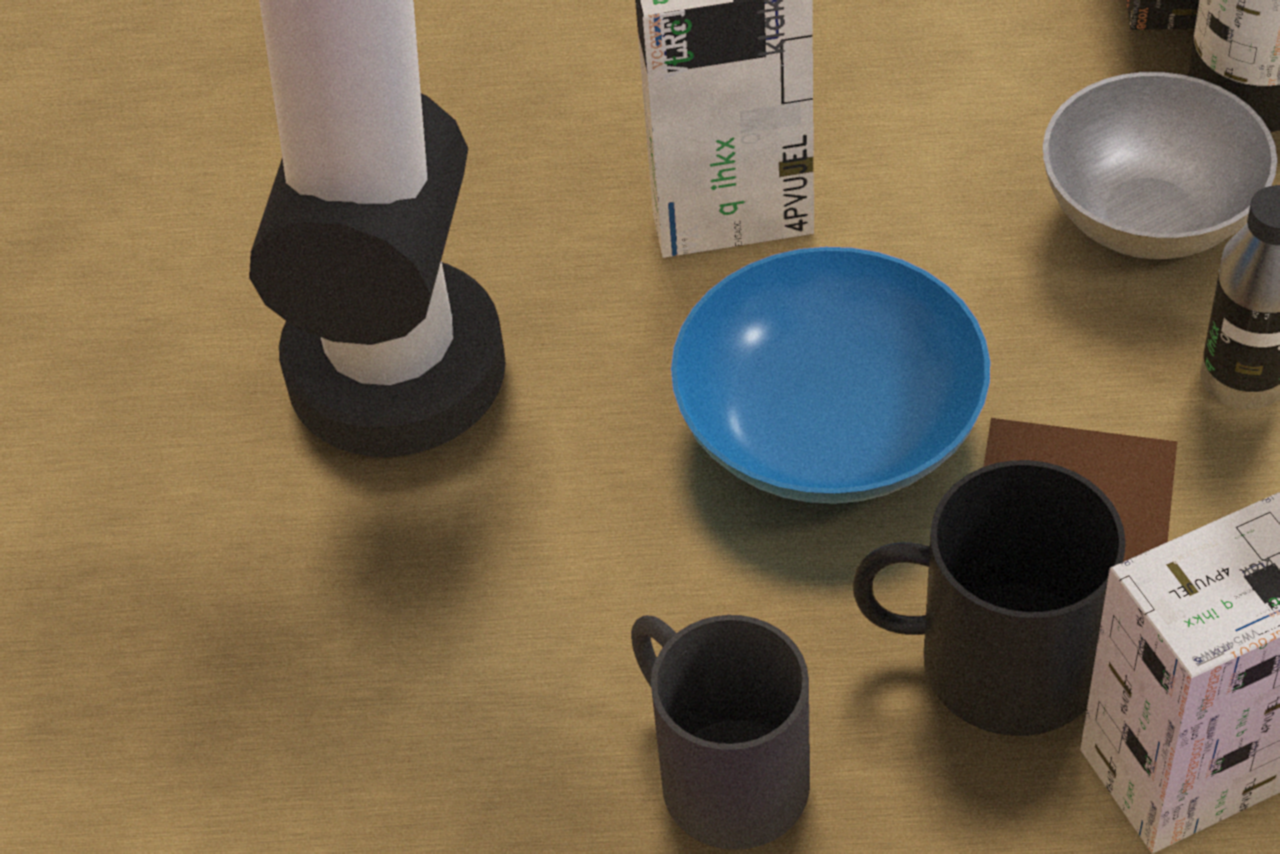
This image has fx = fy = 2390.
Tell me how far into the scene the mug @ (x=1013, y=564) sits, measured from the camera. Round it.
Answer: 4 ft
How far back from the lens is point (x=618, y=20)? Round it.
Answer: 5 ft
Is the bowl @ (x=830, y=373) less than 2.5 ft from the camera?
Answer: no
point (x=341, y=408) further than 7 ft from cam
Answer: no
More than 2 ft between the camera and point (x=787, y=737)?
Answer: yes
